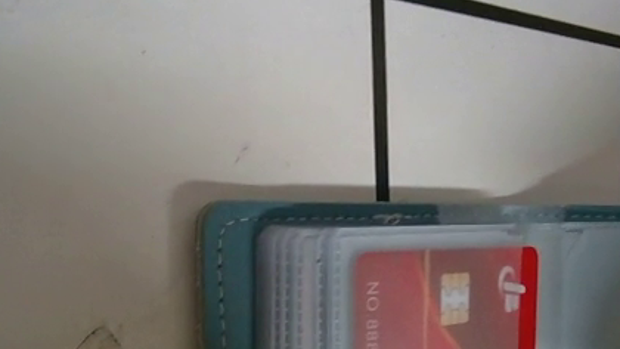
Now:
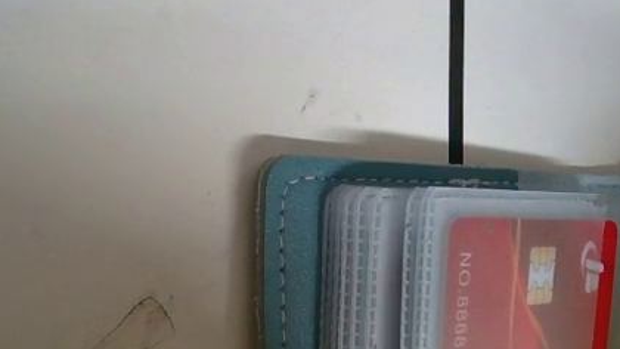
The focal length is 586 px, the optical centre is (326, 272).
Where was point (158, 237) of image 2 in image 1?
[108, 275]
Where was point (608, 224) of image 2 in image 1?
[527, 249]
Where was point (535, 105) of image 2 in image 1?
[458, 145]
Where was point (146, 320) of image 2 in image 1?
[99, 347]
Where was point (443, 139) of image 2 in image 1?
[370, 179]
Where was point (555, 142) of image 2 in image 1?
[480, 177]
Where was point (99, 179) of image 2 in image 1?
[55, 228]
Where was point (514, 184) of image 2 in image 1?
[435, 216]
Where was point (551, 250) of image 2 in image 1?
[464, 276]
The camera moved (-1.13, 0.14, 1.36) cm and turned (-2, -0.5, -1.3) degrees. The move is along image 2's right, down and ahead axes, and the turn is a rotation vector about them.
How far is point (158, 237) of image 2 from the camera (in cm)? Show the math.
Match in image 1: (108, 275)
Lens distortion: small
With the camera's turn undone = (108, 275) rotated by (2, 0.5, 1.3) degrees = (114, 250)
Parallax in x = 114 - 158 = -44 px
Pixels from centre = 114 - 326 = -212 px
Depth = (focal length × move right - pixels from centre × move ahead) / parallax = (586 × (-1.13) - (-212) × 1.36) / (-44) = (-662.18 - (-288.32)) / (-44) = -373.86 / (-44) = 8.5 cm
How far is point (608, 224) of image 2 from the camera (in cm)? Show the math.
Match in image 1: (527, 249)
Lens distortion: small
With the camera's turn undone = (527, 249) rotated by (2, 0.5, 1.3) degrees = (534, 233)
Parallax in x = 534 - 608 = -74 px
Pixels from centre = 534 - 326 = 208 px
Depth = (focal length × move right - pixels from centre × move ahead) / parallax = (586 × (-1.13) - 208 × 1.36) / (-74) = (-662.18 - 282.88) / (-74) = -945.06 / (-74) = 12.8 cm
